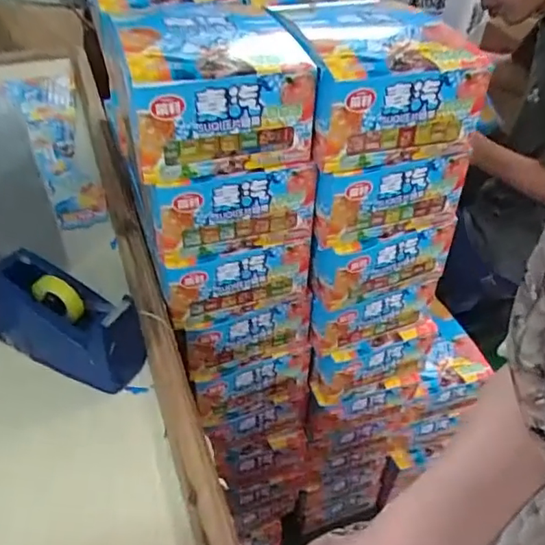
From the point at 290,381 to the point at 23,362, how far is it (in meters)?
0.33

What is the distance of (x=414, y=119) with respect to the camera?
0.48m

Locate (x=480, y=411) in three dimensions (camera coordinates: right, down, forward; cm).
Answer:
(13.1, 8.7, 34.4)

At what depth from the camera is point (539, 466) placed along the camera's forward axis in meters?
0.32

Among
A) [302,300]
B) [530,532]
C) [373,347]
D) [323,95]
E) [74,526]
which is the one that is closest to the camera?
[530,532]

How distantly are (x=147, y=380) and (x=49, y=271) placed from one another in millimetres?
130

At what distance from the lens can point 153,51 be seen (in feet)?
1.44

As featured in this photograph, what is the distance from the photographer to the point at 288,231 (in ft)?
1.80

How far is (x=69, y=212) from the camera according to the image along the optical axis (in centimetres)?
66.0

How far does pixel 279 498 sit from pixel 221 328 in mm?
401

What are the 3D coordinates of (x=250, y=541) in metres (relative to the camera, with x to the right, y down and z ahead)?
(-0.037, 0.450, 0.921)

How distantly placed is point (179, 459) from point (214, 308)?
0.18 m

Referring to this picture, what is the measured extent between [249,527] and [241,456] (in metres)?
0.21

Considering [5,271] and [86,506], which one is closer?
[86,506]

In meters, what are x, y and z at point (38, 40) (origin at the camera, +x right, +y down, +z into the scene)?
(-0.470, -0.465, 1.087)

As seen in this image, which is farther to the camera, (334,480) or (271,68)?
(334,480)

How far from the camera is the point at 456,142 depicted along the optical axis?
0.51 m

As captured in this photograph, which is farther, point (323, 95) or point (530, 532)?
point (323, 95)

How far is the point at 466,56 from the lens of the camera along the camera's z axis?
1.553 feet

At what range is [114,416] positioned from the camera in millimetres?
460

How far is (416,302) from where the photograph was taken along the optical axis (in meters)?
0.67

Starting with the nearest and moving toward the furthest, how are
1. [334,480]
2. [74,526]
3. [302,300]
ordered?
[74,526] → [302,300] → [334,480]

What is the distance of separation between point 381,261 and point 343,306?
0.222 feet
